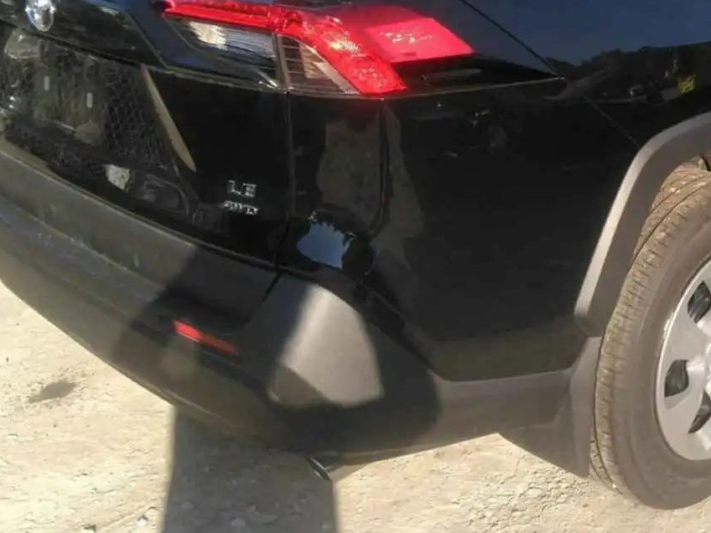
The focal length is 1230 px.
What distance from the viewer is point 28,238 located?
296 cm

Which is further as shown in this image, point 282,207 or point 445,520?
point 445,520

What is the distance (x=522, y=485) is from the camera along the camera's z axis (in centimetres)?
327

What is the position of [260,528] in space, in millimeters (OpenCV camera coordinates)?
(-226, 643, 3182)

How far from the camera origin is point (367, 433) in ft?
7.97

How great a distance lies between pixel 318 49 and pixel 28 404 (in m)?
2.06

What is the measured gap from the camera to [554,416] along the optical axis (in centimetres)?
270

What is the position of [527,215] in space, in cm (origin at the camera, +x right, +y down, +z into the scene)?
(34, -10, 241)

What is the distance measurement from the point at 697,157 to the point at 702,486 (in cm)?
86

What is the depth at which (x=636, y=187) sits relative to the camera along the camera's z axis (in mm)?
2537

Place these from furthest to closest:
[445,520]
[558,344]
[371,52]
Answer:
[445,520] > [558,344] > [371,52]

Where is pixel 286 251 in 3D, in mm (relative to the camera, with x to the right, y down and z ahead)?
(-125, -29, 2335)

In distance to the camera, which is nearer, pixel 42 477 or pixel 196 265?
pixel 196 265

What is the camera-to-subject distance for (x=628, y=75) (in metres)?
2.46

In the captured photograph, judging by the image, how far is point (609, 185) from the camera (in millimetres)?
2499

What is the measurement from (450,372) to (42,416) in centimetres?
172

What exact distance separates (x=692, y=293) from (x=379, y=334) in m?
0.90

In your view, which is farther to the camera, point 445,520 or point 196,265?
point 445,520

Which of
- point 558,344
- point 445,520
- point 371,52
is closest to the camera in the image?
point 371,52

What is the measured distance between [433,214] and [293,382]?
400 millimetres

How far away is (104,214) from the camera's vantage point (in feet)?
8.95

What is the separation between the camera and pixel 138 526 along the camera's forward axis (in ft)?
10.6

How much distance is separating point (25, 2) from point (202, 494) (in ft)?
4.39
